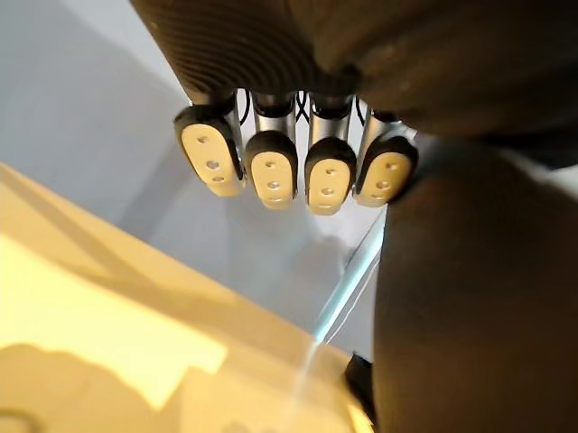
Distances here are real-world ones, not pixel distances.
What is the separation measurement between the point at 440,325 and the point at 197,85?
0.267 ft

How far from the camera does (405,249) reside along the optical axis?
0.261ft

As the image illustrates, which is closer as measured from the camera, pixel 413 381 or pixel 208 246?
pixel 413 381

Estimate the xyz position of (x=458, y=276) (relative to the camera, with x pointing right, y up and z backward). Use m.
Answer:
(0.036, -0.011, -0.060)

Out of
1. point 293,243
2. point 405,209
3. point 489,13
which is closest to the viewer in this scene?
point 489,13

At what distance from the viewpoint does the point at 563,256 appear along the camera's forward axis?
4.8 cm

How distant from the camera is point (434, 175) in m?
0.078

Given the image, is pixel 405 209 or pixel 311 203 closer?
pixel 405 209

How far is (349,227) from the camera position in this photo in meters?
0.781

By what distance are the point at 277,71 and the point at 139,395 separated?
160 millimetres

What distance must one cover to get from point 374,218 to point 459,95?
77.4 cm

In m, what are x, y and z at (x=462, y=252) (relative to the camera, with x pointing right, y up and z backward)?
(0.038, -0.006, -0.062)

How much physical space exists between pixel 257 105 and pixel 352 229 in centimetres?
72.1

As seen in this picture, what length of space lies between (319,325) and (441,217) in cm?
74.6

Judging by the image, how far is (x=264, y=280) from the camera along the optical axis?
705 mm

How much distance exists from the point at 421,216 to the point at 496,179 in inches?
0.78

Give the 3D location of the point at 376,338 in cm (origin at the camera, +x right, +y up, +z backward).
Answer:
(2.4, -3.5, -8.3)

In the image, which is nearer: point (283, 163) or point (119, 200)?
point (283, 163)

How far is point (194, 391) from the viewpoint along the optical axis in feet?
0.535

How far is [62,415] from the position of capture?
102mm

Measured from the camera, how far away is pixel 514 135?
0.061 m

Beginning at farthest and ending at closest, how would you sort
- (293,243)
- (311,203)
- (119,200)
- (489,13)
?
(293,243) > (119,200) > (311,203) > (489,13)

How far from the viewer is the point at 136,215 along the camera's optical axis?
60.4 centimetres
